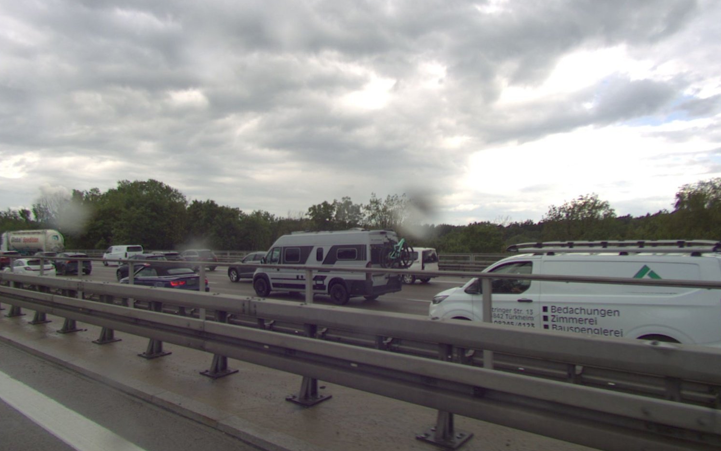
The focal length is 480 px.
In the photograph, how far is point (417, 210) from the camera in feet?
237

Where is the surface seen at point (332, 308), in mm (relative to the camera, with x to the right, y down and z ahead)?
(-937, 2700, 15898)

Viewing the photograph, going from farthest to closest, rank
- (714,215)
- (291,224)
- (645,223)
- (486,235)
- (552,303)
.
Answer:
(291,224) → (486,235) → (645,223) → (714,215) → (552,303)

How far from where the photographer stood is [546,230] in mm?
74789

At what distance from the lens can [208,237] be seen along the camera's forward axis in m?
72.0

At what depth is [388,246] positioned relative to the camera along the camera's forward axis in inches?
646

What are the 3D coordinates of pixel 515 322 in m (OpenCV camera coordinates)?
(2.70, 1.65, 8.61)

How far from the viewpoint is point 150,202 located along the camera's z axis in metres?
75.3

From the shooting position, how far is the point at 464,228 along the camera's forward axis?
2743 inches

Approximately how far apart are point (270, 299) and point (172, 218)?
59.1 meters

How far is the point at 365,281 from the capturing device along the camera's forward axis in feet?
51.9

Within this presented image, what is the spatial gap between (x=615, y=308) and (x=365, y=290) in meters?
9.04

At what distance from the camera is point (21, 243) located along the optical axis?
185ft

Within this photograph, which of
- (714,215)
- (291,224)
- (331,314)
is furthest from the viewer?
(291,224)

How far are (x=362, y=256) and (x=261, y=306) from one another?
4123 millimetres

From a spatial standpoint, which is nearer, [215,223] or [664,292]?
[664,292]

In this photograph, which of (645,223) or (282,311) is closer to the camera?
(282,311)

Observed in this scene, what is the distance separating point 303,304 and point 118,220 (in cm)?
7109

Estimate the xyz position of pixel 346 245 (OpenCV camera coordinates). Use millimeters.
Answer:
(-513, 652, 16406)

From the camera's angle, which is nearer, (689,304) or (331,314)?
(689,304)

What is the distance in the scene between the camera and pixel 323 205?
70583 mm

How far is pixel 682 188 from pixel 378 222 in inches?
1413

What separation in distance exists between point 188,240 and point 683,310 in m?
78.1
